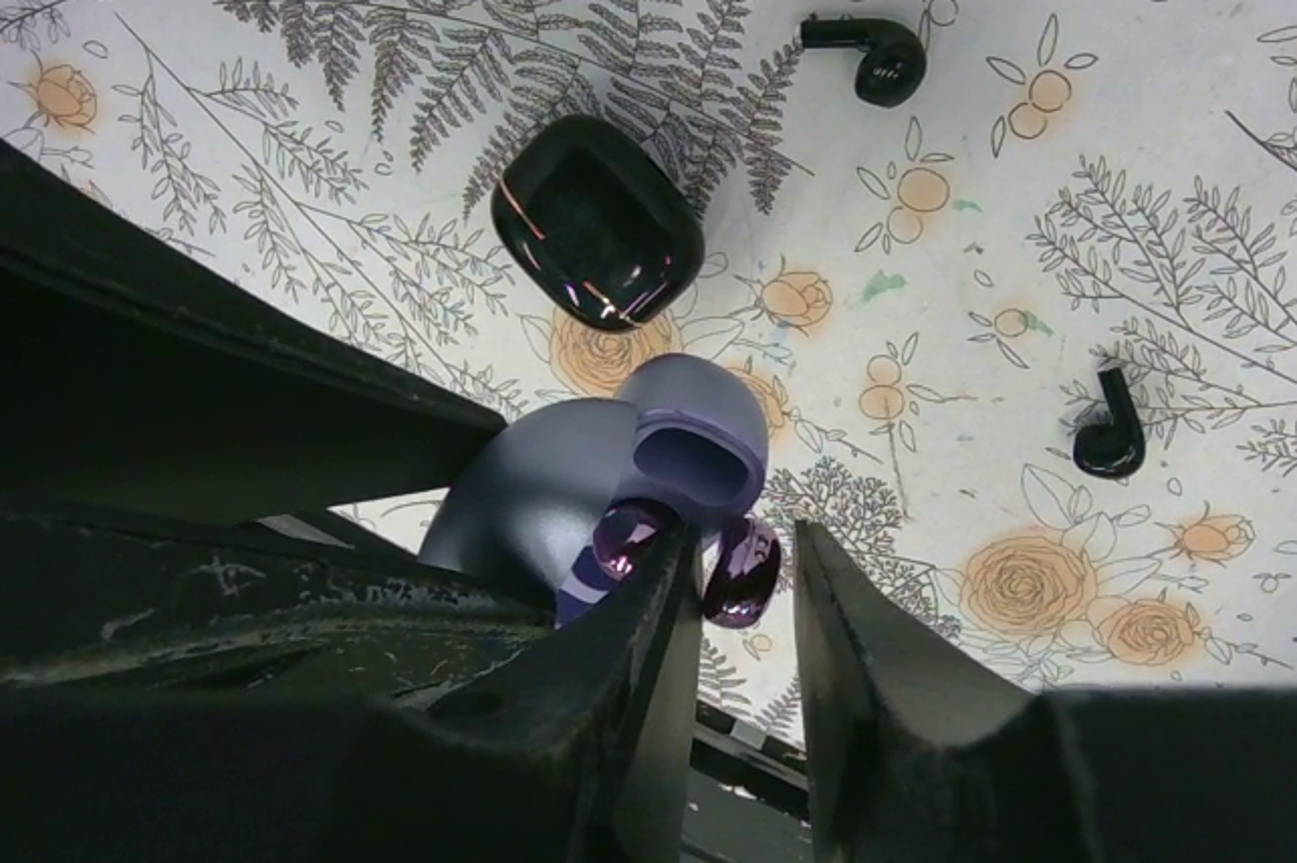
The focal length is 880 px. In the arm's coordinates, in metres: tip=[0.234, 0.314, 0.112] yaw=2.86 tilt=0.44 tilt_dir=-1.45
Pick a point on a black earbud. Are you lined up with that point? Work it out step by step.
Black earbud: pixel (894, 63)
Going straight down, the gripper lands at: (745, 538)
Gap right in the image ≈ 0.018 m
Gap up in the image ≈ 0.068 m
Image right, in the arm's axes = (cos(yaw), sin(yaw)) = (cos(2.86), sin(2.86)) = (-0.961, 0.278)
Image up, in the arm's axes = (-sin(yaw), cos(yaw)) = (-0.278, -0.961)
Move = gap right × image right + gap up × image up = 0.018 × (-0.961, 0.278) + 0.068 × (-0.278, -0.961) = (-0.036, -0.060) m
New position = tip + move = (0.234, 0.314) + (-0.036, -0.060) = (0.198, 0.254) m
Distance to move = √((-0.036)² + (-0.060)²) = 0.070 m
Lined up (within 0.02 m)? 0.070 ≥ 0.02, so no
